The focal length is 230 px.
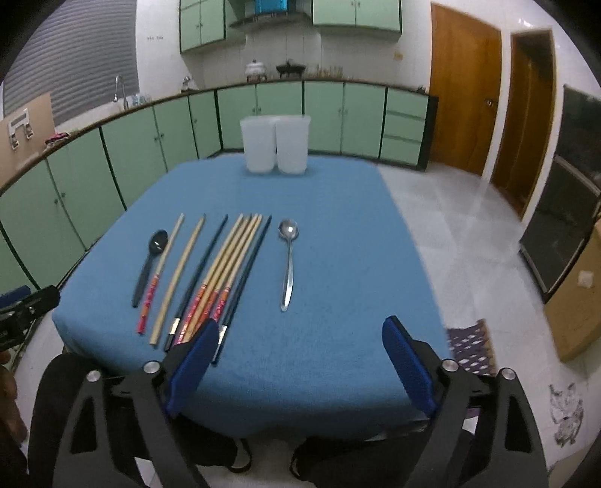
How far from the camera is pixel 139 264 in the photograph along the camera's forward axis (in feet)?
0.957

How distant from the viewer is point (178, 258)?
11.79 inches

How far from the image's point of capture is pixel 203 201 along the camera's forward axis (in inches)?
16.51

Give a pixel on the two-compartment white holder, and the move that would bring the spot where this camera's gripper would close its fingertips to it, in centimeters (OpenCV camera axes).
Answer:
[276, 144], offset (-5.5, -28.2, 33.7)

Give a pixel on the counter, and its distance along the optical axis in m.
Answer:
(338, 210), 0.387 m

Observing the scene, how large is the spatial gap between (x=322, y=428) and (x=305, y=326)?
0.106 metres

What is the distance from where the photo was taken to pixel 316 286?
264 millimetres

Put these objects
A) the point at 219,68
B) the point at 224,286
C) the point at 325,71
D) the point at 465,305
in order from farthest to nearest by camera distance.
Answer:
the point at 219,68 > the point at 325,71 > the point at 465,305 > the point at 224,286

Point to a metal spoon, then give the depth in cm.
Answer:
(288, 286), 26.3 cm

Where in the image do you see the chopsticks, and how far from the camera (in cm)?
[224, 274], 27.0 cm

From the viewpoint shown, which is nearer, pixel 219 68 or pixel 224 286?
pixel 224 286

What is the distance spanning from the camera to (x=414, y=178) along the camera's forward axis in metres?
1.766

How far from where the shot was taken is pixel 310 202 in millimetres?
407

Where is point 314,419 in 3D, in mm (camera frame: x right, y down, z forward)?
(12, 142, 162)

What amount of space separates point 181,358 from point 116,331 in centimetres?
23.1

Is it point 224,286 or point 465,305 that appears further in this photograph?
point 465,305

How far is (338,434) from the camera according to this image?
6.80 inches

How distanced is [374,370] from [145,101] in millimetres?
2648

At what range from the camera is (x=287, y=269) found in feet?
0.931

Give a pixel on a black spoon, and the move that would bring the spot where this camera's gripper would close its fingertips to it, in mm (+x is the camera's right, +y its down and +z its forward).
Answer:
(148, 262), offset (-223, -26, 156)

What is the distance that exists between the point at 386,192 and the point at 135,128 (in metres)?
1.718

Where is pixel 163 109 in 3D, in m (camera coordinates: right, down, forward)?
(-1.097, -1.172, 1.325)
